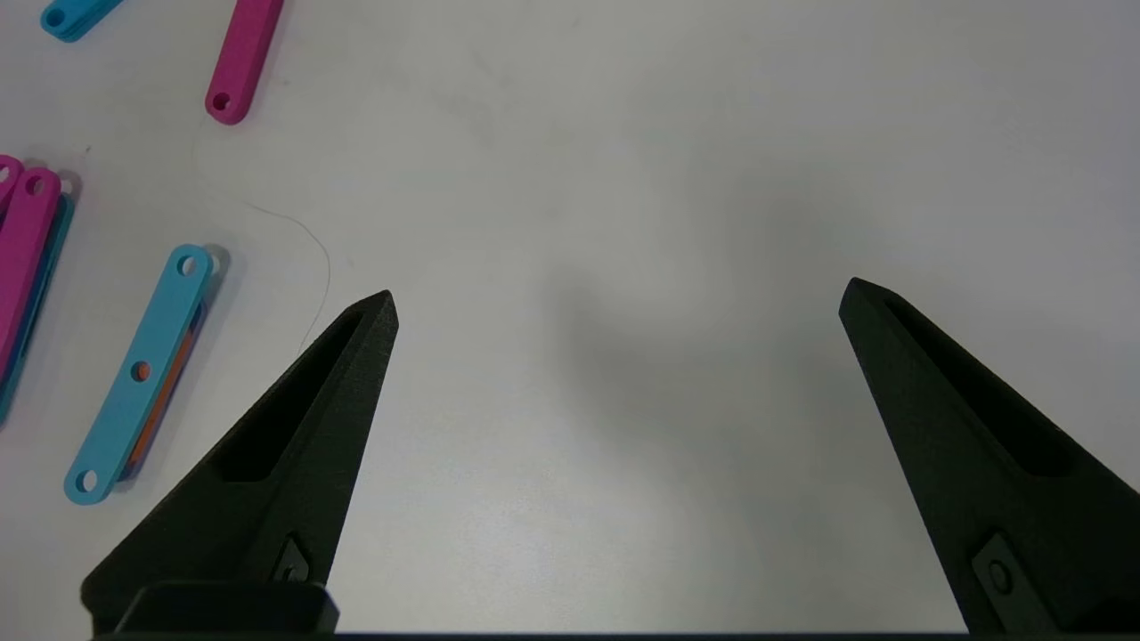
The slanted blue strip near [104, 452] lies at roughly 245 millimetres from the camera.
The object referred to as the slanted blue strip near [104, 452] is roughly 118 millimetres long.
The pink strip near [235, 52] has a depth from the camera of 272 millimetres.
